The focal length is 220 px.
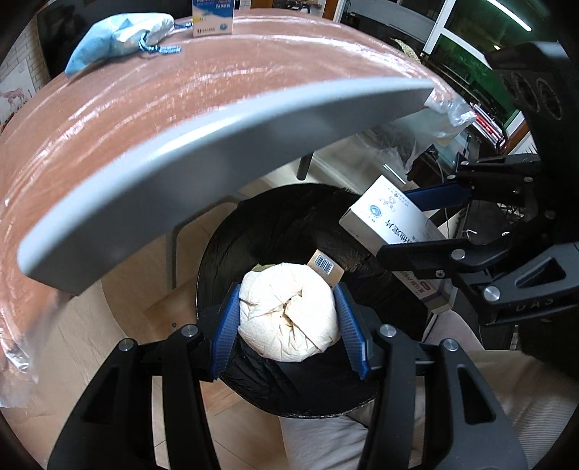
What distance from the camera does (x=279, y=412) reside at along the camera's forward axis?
0.138m

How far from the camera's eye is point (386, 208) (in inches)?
5.20

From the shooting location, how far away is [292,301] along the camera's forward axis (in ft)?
0.356

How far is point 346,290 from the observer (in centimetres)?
11.1

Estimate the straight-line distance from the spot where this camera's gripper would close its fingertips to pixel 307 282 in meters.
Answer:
0.021

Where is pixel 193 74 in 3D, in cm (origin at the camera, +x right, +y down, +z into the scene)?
(-6.3, -11.0, 11.2)

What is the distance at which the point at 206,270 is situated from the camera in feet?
0.610

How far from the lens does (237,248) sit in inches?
8.70

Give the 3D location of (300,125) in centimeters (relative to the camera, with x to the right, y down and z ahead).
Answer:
(0.6, -4.7, 8.6)

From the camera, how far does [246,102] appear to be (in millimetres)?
69

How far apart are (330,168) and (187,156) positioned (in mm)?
1199

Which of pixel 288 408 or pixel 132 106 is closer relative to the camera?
pixel 132 106

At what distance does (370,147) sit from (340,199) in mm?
338

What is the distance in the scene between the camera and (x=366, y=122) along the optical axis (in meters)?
0.120

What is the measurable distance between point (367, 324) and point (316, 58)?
0.669 ft

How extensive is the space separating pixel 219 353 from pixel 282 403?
0.413ft

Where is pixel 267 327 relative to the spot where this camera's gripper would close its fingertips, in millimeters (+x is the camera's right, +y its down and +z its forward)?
(-9, 9, -29)

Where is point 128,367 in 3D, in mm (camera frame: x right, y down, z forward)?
(-53, 44, 50)

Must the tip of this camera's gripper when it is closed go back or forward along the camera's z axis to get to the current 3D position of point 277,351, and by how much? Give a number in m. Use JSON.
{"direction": "back", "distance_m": 0.033}

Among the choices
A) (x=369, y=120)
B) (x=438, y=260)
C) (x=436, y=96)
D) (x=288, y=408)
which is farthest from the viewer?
(x=436, y=96)

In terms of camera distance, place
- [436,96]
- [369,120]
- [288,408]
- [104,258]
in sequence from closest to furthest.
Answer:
1. [104,258]
2. [369,120]
3. [288,408]
4. [436,96]

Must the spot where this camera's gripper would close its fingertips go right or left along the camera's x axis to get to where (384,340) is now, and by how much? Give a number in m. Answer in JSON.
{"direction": "right", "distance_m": 0.036}

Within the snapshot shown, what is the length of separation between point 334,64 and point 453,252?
17.2cm

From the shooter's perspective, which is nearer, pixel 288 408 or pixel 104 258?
pixel 104 258

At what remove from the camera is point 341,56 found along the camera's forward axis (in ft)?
0.532

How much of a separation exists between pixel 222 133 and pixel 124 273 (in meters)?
1.024
